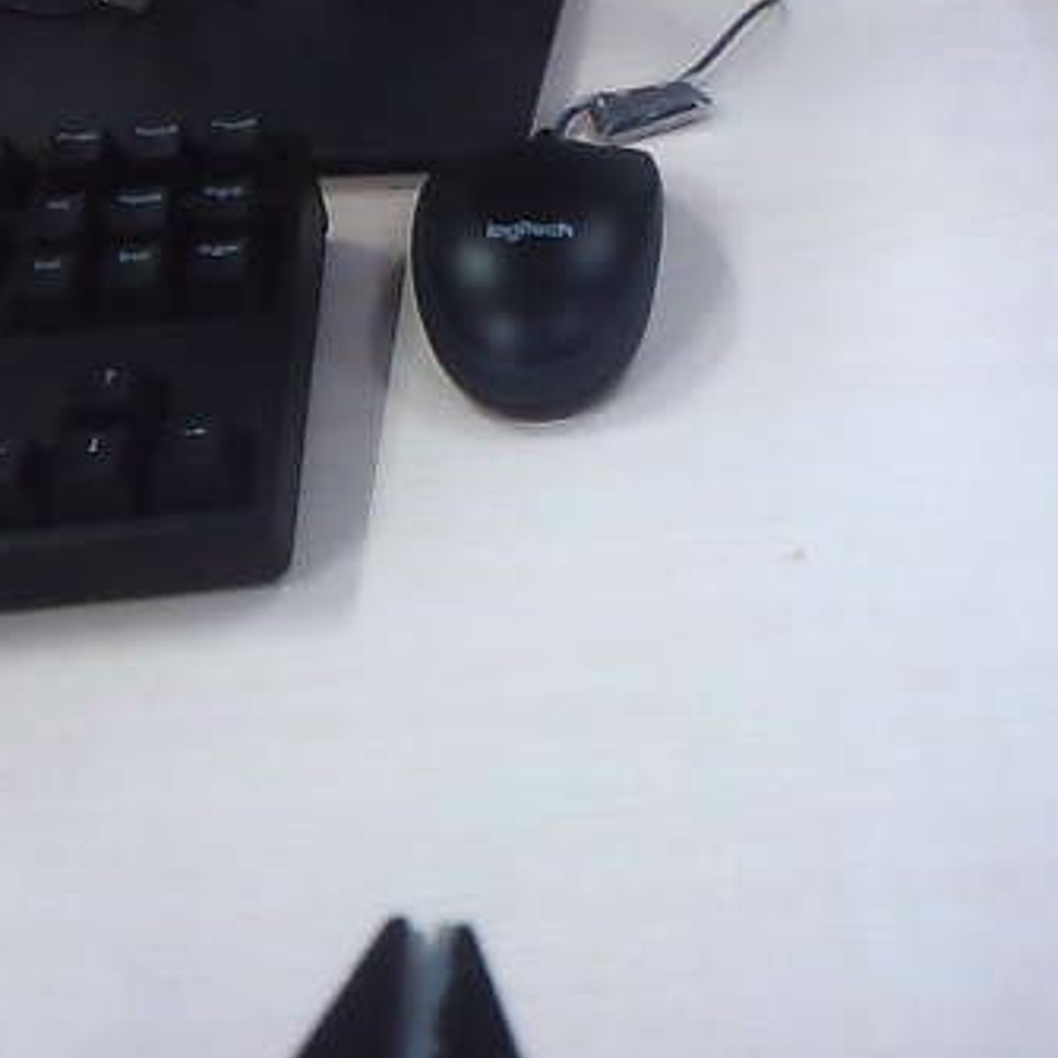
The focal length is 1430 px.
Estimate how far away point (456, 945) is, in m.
0.225
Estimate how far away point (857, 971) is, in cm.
22.1
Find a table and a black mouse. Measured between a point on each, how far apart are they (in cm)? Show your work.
Table: pixel (949, 649), depth ~ 27.0 cm
Black mouse: pixel (541, 266), depth ~ 32.5 cm
Difference across the image ~ 10.8 cm
Depth difference = 32.5 - 27.0 = 5.5 cm
Total distance = sqrt(difference across the image**2 + depth difference**2) = sqrt(10.8**2 + 5.5**2) = 12.1 cm
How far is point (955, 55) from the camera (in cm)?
46.7
